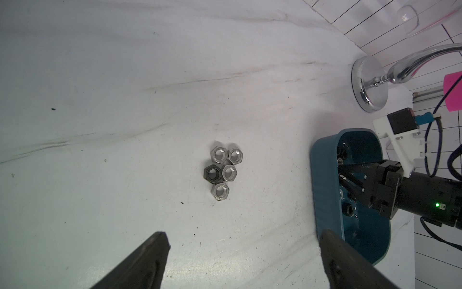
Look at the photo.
Distance from the end of the fingers to the shiny hexagonal nut seen at (220,190), please. Use a full sentence.
Answer: From the end effector fingertips to the shiny hexagonal nut seen at (220,190) it is 15.4 centimeters.
